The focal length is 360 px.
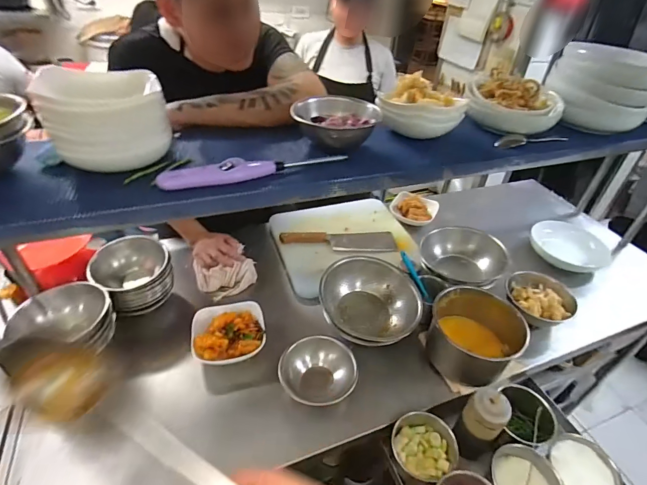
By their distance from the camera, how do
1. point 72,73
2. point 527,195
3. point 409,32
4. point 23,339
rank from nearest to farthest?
1. point 23,339
2. point 72,73
3. point 527,195
4. point 409,32

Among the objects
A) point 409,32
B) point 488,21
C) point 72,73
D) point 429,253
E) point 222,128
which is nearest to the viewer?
point 72,73

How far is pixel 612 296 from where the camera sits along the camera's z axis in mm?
1205

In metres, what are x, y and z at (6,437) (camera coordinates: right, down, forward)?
(-0.536, 0.332, 0.646)

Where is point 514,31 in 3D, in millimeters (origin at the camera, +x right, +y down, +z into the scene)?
(844, -928, 1560)

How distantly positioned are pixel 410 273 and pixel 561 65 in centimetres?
57.9

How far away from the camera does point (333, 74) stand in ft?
4.61

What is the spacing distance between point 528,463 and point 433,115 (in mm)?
653

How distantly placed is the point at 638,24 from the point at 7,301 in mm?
2589

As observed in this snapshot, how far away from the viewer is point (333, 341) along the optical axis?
74.7 cm

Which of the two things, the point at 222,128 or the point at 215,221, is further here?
the point at 215,221

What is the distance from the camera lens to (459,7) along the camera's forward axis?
5.867 ft

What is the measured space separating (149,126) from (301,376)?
53.3 centimetres

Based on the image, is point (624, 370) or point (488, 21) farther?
point (488, 21)

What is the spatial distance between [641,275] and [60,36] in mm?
2815

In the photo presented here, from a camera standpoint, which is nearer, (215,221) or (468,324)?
(468,324)

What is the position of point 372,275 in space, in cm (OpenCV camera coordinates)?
(11.8, 7.9, 86.2)

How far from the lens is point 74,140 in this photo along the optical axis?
0.48 meters

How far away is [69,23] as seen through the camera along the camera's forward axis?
6.366ft

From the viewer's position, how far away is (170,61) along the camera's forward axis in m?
0.81

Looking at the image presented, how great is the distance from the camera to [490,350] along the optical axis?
2.561ft

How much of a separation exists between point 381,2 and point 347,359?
2163 millimetres

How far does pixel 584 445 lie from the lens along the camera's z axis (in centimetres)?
65.5
